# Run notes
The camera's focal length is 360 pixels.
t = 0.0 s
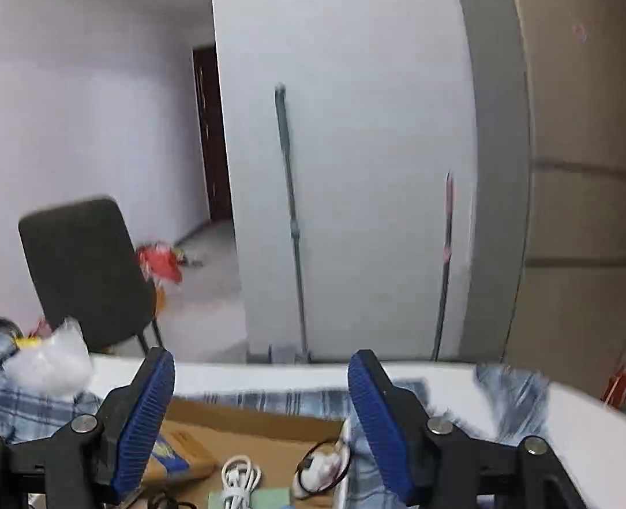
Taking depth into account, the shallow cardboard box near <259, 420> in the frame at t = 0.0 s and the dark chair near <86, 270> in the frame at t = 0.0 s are 89 cm apart.
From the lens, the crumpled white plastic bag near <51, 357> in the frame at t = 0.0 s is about 36 cm away.
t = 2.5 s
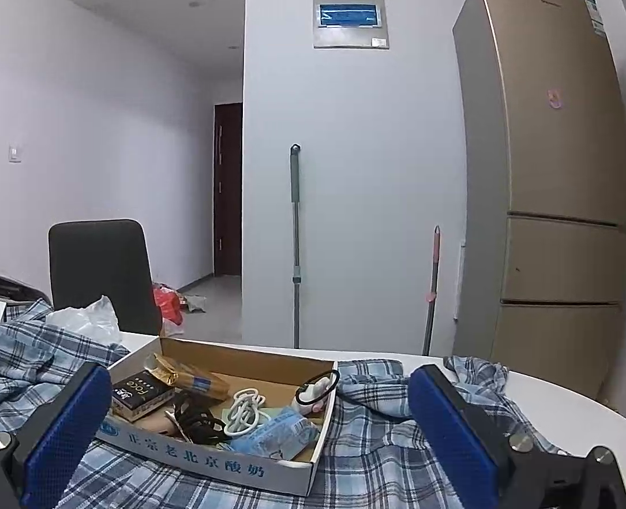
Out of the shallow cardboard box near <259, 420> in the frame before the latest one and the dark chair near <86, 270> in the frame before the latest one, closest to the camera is the shallow cardboard box.
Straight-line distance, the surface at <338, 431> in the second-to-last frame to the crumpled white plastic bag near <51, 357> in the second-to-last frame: 37 cm.
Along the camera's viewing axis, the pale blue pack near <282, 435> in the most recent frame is 27 cm out.
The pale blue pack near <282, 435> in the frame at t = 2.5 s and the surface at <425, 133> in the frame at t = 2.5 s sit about 136 cm from each other.
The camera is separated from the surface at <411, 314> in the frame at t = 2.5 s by 145 cm.
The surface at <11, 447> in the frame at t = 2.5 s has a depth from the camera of 5 cm.
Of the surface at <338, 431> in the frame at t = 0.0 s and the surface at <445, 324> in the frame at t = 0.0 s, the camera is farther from the surface at <445, 324> in the frame at t = 0.0 s.
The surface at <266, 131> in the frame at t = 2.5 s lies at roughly 144 cm from the camera.
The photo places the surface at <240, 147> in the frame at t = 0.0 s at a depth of 128 cm.
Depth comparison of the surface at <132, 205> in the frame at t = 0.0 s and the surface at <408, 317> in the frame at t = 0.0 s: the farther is the surface at <132, 205> in the frame at t = 0.0 s.
